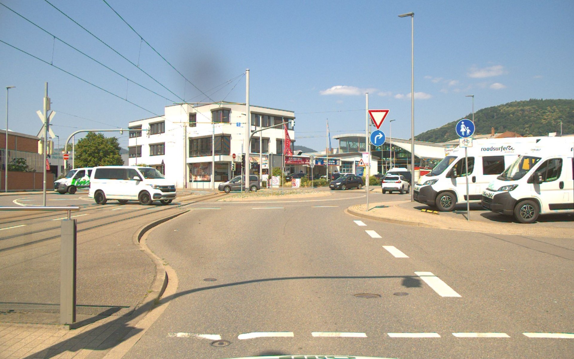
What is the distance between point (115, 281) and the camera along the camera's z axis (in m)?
6.56

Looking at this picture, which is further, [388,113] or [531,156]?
[388,113]

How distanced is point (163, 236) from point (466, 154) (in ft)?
38.6

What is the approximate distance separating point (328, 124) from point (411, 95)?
3681 cm

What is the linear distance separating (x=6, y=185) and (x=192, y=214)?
33667 millimetres

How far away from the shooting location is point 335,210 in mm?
20865

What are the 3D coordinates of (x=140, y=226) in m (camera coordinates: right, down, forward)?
(-4.26, 1.35, 13.66)

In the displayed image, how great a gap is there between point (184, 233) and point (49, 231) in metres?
3.49

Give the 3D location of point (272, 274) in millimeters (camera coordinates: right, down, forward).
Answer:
(-306, 1464, 7593)

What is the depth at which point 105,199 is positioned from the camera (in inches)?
1016

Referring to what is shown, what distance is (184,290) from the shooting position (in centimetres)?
660

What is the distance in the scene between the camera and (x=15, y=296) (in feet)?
18.8

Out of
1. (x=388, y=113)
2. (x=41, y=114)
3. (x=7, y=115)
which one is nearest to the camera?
(x=388, y=113)

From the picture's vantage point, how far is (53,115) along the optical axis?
73.4 ft

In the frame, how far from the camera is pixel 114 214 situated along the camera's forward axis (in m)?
18.6

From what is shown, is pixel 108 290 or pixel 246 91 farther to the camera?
pixel 246 91

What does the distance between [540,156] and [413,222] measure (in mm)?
4564

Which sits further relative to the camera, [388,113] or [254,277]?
[388,113]

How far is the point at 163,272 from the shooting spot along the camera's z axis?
7.05 meters

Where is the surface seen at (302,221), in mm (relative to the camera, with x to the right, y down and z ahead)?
(350, 1443, 16355)

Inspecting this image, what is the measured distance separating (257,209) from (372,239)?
34.4 ft

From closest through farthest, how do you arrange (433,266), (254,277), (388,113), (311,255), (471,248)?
(254,277)
(433,266)
(311,255)
(471,248)
(388,113)

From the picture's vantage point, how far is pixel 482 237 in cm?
1227
